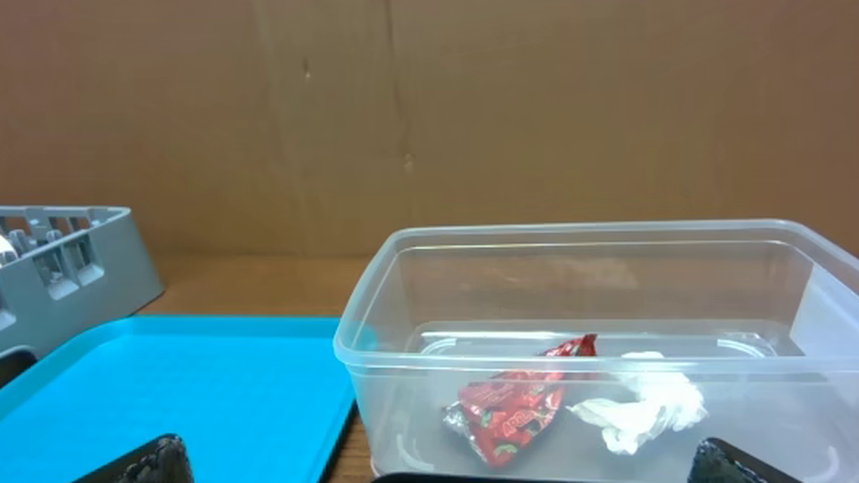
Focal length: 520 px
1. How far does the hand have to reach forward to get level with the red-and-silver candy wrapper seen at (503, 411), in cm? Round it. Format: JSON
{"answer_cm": 15}
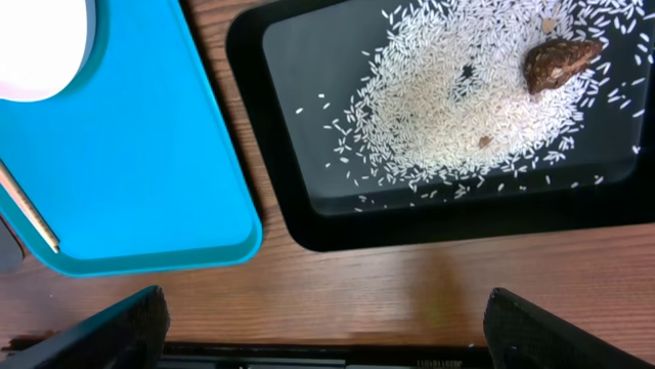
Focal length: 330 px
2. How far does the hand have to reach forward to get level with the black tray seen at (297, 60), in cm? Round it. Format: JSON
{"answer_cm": 19}
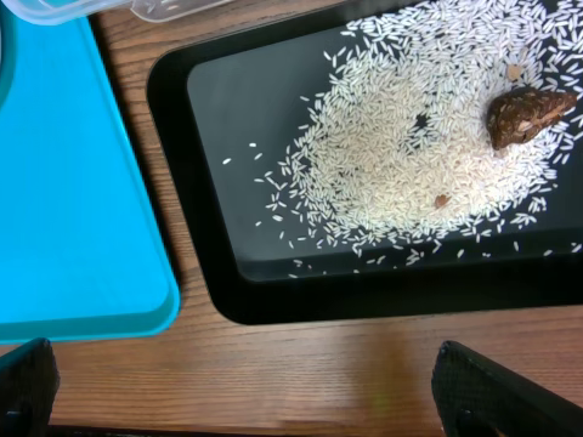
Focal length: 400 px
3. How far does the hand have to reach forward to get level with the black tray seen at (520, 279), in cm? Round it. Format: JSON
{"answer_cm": 14}
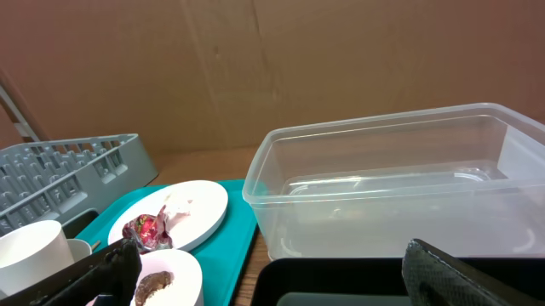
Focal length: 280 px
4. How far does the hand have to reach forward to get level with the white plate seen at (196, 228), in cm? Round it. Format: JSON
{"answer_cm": 25}
